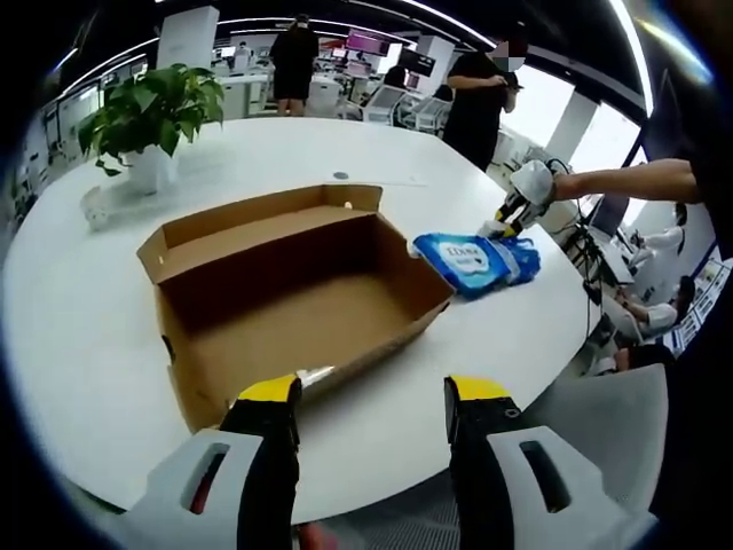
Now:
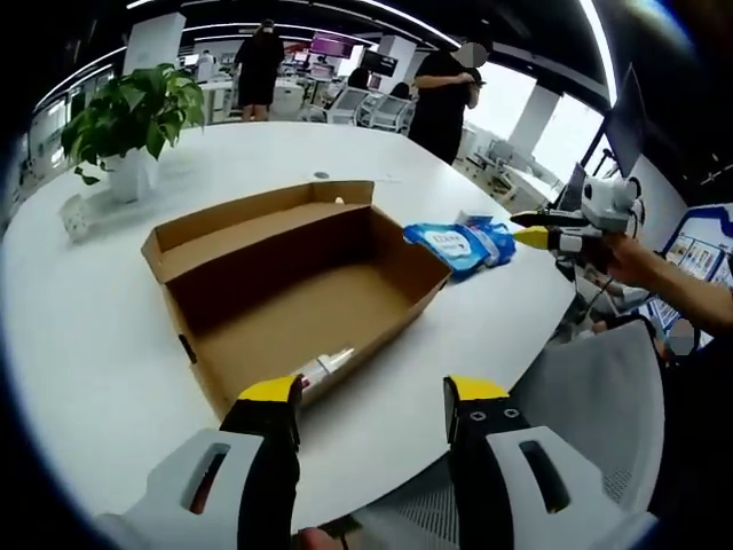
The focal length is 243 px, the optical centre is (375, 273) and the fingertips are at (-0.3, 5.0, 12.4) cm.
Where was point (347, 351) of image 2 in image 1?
[328, 368]
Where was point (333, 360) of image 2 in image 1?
[312, 375]
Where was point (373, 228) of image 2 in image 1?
[378, 238]
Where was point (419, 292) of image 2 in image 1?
[421, 310]
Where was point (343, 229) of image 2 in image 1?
[347, 236]
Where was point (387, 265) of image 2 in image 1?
[392, 277]
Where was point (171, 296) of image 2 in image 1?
[163, 296]
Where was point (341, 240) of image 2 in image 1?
[345, 247]
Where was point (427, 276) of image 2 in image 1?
[429, 294]
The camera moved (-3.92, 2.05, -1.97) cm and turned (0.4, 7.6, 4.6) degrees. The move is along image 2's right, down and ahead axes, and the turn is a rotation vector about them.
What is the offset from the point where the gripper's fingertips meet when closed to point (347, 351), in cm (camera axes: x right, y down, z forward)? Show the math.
Same point in image 1: (328, 368)
Lens distortion: small
Without the rotation = (328, 368) rotated by (-0.4, -7.6, -4.6) degrees = (302, 378)
Parallax in x = 302 − 347 = -45 px
Pixels from centre = 302 − 375 = -73 px
Depth = (focal length × move right − pixels from centre × move ahead) / parallax = (243 × (-3.92) − (-73) × (-1.97)) / (-45) = (-952.56 − 143.81) / (-45) = -1096.37 / (-45) = 24.4 cm
Right of the camera ≈ -2.9 cm
Down from the camera ≈ 8.1 cm
From the fingertips = (right, down, depth) − fingertips = (-2.9, 8.1, 24.4) − (-0.3, 5.0, 12.4) = (-2.6, 3.1, 12.0) cm
Would the fingertips close on that exact spot? no
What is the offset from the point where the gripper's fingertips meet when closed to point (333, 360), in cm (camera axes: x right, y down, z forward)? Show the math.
Same point in image 1: (312, 375)
Lens distortion: small
Without the rotation = (312, 375) rotated by (-0.4, -7.6, -4.6) degrees = (285, 388)
Parallax in x = 285 − 333 = -48 px
Pixels from centre = 285 − 375 = -90 px
Depth = (focal length × move right − pixels from centre × move ahead) / parallax = (243 × (-3.92) − (-90) × (-1.97)) / (-48) = (-952.56 − 177.3) / (-48) = -1129.86 / (-48) = 23.5 cm
Right of the camera ≈ -4.3 cm
Down from the camera ≈ 8.9 cm
From the fingertips = (right, down, depth) − fingertips = (-4.3, 8.9, 23.5) − (-0.3, 5.0, 12.4) = (-4.0, 3.9, 11.1) cm
Would the fingertips close on that exact spot? no
